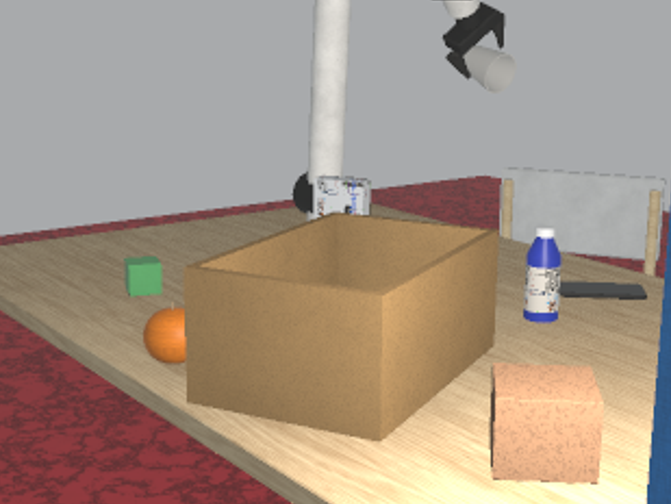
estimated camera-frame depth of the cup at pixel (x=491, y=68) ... 2.1 m
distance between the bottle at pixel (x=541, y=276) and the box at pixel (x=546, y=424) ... 0.6 m
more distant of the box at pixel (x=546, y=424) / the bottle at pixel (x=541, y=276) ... The bottle
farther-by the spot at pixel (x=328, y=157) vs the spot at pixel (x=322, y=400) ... 0.7 m
